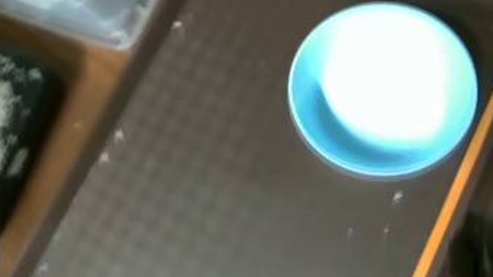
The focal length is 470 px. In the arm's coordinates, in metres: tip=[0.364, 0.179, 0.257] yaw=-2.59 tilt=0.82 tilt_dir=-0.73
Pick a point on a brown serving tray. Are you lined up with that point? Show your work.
Brown serving tray: at (192, 213)
Spot straight below the gripper: (324, 252)
Gap right in the picture ≈ -0.100 m
Gap up in the picture ≈ 0.028 m
Picture right, in the arm's axes = (cos(yaw), sin(yaw)) = (cos(-2.59), sin(-2.59)) = (-0.852, -0.524)
Picture up, in the arm's axes = (-sin(yaw), cos(yaw)) = (0.524, -0.852)
Move = gap right * picture right + gap up * picture up = -0.100 * (-0.852, -0.524) + 0.028 * (0.524, -0.852) = (0.100, 0.029) m
Target = tip + move = (0.364, 0.179) + (0.100, 0.029) = (0.464, 0.208) m
Length of the move = sqrt(0.100^2 + 0.029^2) = 0.104 m
Lined up (within 0.02 m)? 0.104 >= 0.02, so no
